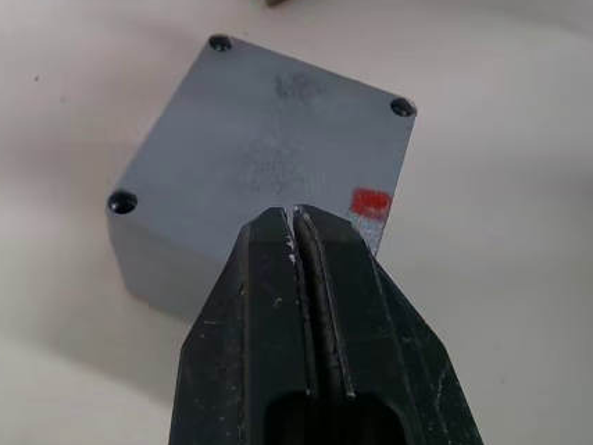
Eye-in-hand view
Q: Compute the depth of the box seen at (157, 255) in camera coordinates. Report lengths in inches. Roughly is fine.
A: 6 in
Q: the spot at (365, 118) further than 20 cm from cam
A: no
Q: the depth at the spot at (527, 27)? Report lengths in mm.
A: 292 mm
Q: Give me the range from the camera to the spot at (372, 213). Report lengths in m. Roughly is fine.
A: 0.15 m
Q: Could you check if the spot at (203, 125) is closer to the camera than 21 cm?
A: yes
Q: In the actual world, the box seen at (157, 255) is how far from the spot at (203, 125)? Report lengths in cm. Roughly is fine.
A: 4 cm
